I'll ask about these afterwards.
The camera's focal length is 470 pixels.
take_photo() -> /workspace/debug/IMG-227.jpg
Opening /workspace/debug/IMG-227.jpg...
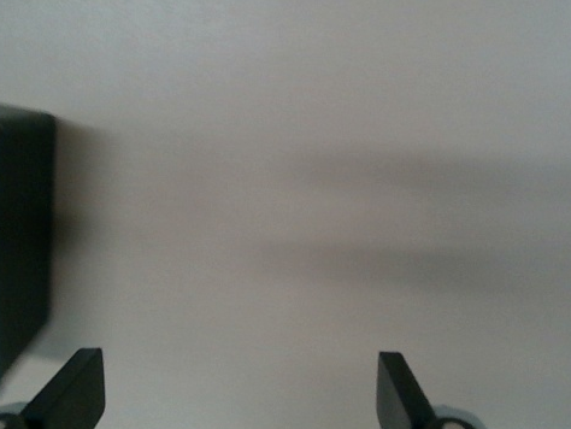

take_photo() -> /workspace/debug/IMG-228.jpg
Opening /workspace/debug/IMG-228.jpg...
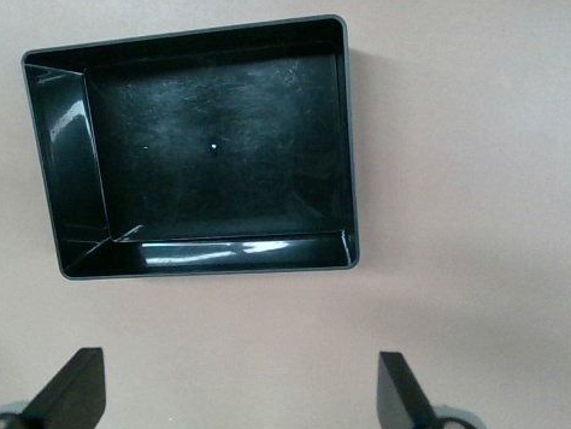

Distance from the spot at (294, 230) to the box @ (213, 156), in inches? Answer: around 5.2 inches
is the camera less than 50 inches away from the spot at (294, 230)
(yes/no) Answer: yes
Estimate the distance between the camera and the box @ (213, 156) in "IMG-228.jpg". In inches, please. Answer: around 21.9 inches
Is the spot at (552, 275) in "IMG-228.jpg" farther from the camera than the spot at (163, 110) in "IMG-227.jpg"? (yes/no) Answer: yes
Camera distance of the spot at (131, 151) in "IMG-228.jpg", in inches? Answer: around 22.2 inches
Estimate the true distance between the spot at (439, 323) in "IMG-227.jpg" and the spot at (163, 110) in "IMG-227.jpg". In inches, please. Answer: around 12.8 inches
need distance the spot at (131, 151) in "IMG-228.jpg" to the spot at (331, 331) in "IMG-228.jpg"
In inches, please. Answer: around 13.2 inches
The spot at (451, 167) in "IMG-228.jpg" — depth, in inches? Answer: around 21.0 inches
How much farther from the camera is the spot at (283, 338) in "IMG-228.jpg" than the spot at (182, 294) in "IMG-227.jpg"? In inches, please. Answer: 5.8 inches
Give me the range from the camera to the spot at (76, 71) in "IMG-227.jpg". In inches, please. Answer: around 15.6 inches
